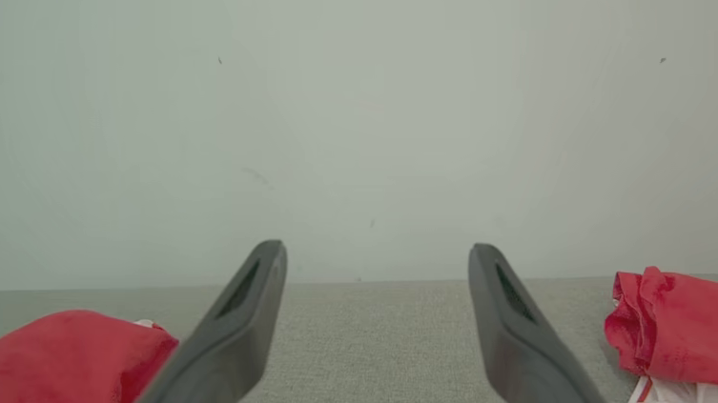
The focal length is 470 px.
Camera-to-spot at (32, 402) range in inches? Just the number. 11.0
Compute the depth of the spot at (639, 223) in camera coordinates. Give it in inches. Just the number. 24.1
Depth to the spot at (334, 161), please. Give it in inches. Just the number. 26.5
